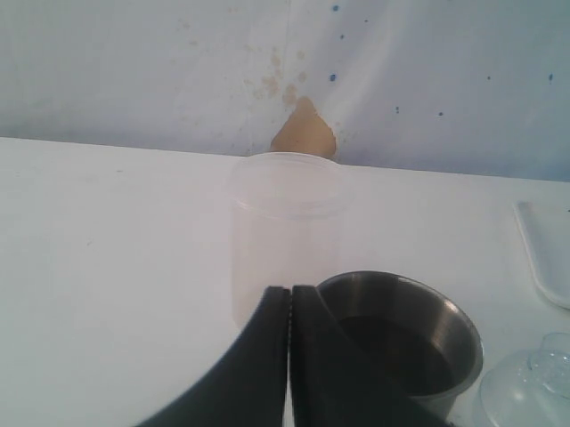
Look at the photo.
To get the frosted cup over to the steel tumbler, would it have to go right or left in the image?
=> right
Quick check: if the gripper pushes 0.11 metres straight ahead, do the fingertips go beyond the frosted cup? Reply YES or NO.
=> NO
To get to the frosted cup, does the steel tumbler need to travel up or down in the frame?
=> up
